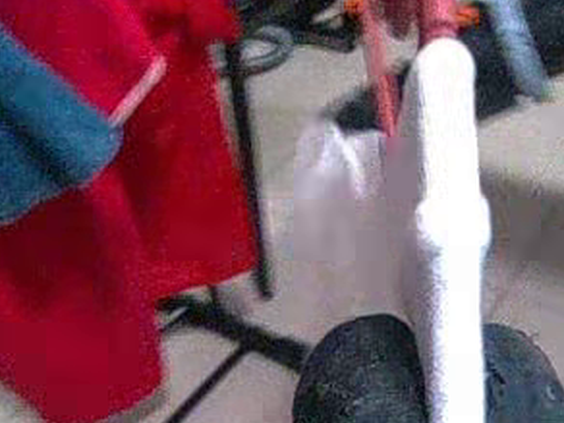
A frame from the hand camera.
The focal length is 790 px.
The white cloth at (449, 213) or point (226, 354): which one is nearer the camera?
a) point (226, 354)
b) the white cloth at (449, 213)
b

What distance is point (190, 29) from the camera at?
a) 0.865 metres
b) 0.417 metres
a

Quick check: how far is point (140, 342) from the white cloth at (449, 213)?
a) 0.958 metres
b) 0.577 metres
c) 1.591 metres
a

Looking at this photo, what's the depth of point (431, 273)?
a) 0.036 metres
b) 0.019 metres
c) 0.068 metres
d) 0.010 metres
c

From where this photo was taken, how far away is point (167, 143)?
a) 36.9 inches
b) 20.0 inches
a

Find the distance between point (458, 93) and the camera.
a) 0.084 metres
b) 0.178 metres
a

